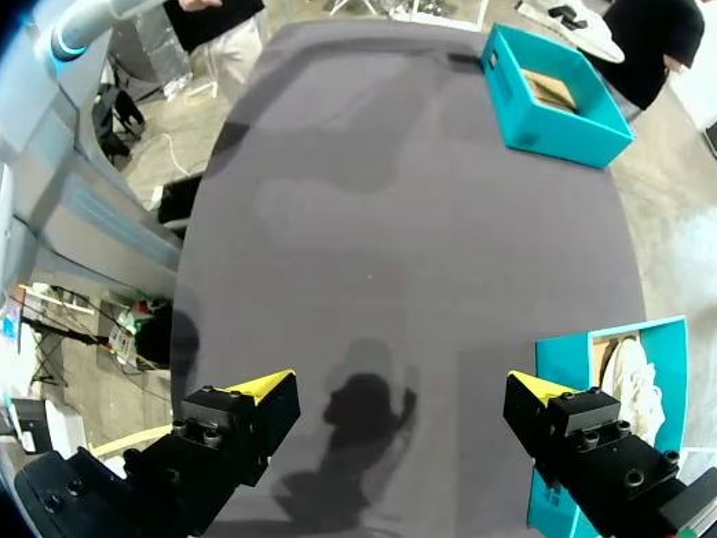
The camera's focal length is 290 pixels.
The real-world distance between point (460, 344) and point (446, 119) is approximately 468 mm.
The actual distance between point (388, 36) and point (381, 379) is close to 905 mm.
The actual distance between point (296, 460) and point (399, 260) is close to 369 mm.
